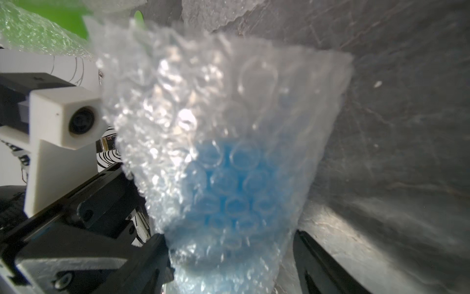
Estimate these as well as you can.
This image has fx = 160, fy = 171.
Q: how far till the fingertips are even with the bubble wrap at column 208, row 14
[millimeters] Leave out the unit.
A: 127
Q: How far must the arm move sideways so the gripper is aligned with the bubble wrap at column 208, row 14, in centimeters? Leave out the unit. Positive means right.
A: -2.3
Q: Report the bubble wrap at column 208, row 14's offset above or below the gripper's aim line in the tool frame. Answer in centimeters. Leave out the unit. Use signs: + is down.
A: -12.2
